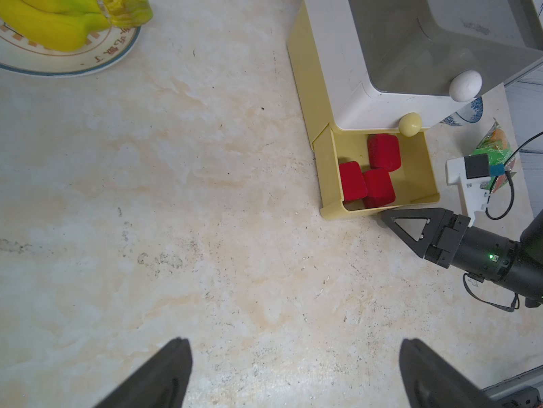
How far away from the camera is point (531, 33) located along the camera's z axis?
22.9cm

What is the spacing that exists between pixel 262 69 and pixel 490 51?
286 mm

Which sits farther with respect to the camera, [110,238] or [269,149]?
[269,149]

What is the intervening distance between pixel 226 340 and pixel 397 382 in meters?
0.275

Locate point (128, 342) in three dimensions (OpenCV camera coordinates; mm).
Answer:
(-150, 137, 246)

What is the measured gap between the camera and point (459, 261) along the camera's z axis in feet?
0.852

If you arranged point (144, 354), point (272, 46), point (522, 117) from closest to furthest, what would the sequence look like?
point (144, 354) → point (272, 46) → point (522, 117)

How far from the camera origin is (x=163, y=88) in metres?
0.319

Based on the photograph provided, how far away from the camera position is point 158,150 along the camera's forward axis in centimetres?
29.9

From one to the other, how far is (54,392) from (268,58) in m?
0.465

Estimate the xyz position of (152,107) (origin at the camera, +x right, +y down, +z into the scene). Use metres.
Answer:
(-0.150, -0.114, 0.309)

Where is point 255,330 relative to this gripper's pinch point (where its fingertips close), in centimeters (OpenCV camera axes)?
(-2.6, 9.6, 19.2)

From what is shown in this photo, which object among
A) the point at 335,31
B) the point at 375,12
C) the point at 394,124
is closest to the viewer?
the point at 375,12

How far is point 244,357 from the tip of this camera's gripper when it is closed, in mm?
222

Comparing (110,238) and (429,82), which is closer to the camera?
(429,82)

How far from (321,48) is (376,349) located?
1.350ft

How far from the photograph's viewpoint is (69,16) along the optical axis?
0.257 m

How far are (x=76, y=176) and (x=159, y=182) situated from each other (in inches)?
3.16

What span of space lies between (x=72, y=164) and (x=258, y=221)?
0.217 meters

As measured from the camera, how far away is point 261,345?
28.3 centimetres

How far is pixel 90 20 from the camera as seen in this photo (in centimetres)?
26.5

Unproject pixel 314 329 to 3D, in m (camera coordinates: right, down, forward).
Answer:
(0.061, 0.163, 0.307)

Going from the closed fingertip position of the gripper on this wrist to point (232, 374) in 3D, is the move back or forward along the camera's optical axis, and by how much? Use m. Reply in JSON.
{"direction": "forward", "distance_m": 0.174}

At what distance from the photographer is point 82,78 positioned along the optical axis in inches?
11.46

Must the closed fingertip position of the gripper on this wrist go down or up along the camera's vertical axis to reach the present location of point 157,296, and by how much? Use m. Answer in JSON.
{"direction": "down", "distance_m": 0.044}

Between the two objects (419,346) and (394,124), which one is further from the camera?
(394,124)

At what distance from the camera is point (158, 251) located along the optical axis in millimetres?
274
